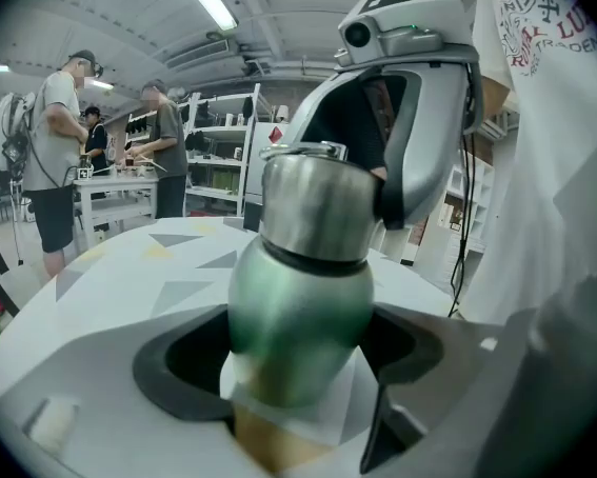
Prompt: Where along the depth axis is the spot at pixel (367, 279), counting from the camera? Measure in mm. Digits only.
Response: 98

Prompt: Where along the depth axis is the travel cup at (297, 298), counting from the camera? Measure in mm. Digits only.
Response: 84

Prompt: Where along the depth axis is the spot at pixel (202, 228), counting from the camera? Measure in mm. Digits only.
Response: 331

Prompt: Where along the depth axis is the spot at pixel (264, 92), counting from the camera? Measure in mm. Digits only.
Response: 1923

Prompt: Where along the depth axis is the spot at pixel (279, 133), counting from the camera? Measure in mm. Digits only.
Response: 1546

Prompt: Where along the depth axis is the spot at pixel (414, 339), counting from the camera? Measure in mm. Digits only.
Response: 94

